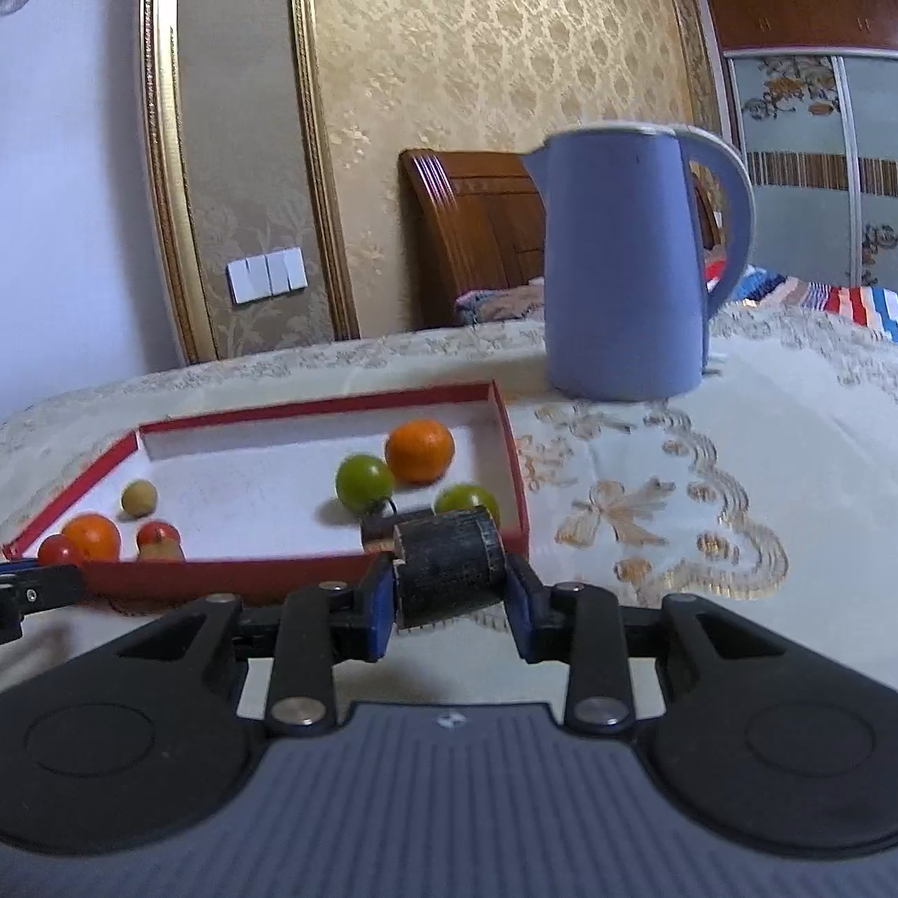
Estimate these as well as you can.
What is the larger object in real life, the green tomato at column 366, row 484 or the tall blue jug?
[A] the green tomato
[B] the tall blue jug
Answer:
B
The tall blue jug is where the green tomato at column 366, row 484 has to end up. Which way does it move, left or right?
[A] left
[B] right
Answer:
B
Consider the red-rimmed white tray at column 243, row 481. Is the tall blue jug to its right or its left in the image?
[A] right
[B] left
Answer:
A
How do I get the red-rimmed white tray at column 243, row 481 to the location of the orange at column 420, row 447? Answer in camera directions: left/right, up/down, forward/back.
[A] right 134 millimetres; down 27 millimetres; back 45 millimetres
[B] right 134 millimetres; up 27 millimetres; back 45 millimetres
[C] left 134 millimetres; down 27 millimetres; back 45 millimetres
[D] left 134 millimetres; up 27 millimetres; back 45 millimetres
Answer:
B
Is the orange at column 420, row 447 narrow enough to fit between fingers that open to 20 millimetres?
[A] Yes
[B] No
Answer:
B
From the camera's view, compared with the red cherry tomato at column 155, row 531, is the tall blue jug right or left?
[A] left
[B] right
Answer:
B
To end up at the red cherry tomato at column 155, row 531, does the tall blue jug have to move farther from the camera or closer to it?
[A] closer
[B] farther
Answer:
A
Vertically in the frame, which direction is the green tomato at column 366, row 484 from the tall blue jug: down or up?
[A] down
[B] up
Answer:
A
